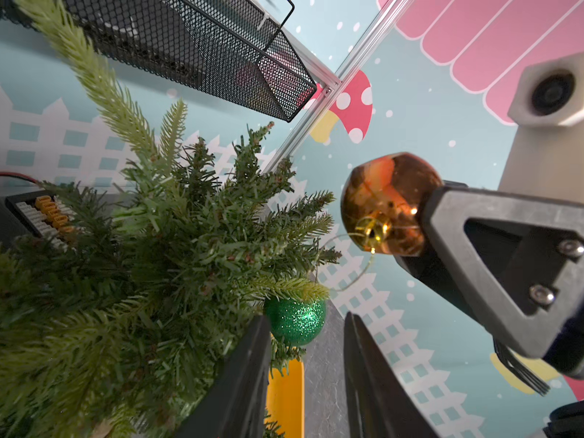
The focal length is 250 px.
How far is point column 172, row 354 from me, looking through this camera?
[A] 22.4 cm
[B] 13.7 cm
[B]

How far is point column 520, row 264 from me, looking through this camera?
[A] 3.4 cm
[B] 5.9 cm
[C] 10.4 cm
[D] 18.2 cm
[C]

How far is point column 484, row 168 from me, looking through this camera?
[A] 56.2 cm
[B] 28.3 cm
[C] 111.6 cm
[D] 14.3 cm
[A]

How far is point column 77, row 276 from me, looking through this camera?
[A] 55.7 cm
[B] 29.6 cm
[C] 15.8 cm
[C]

